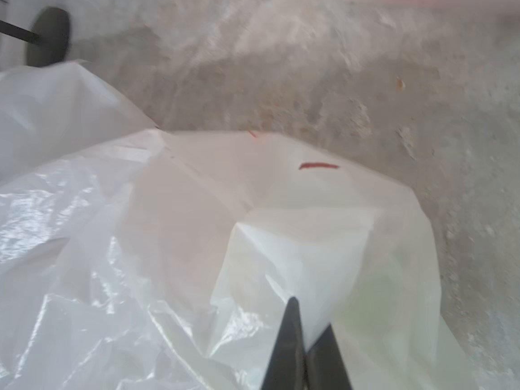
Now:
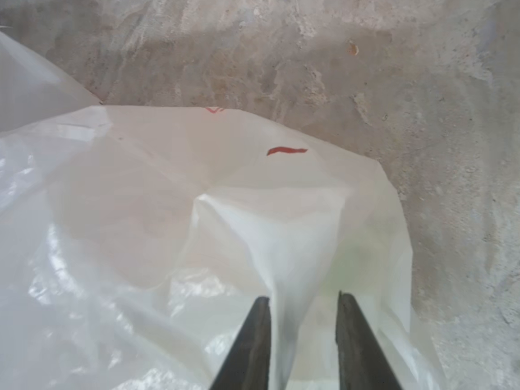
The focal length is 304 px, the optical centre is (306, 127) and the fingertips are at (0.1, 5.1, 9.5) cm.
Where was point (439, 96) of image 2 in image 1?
[490, 134]
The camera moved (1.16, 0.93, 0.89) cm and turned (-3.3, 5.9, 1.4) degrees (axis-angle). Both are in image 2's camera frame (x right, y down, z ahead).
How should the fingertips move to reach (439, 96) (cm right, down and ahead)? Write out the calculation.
Same point in image 1: (490, 134)
Lens distortion: small, but non-square pixels can throw off triangulation
Depth by eye: about 20.8 cm
Right of the camera = (x - centre x) * depth / focal length = (439 - 306) * 20.8 / 304 = 9.1 cm
Down from the camera = (y - centre y) * depth / focal length = (96 - 127) * 20.8 / 304 = -2.1 cm
Offset = (right, down, depth) - fingertips = (9.1, -2.1, 20.8) - (0.1, 5.1, 9.5) = (9.0, -7.2, 11.3) cm
If I closed now, would that point be between the fingertips? no
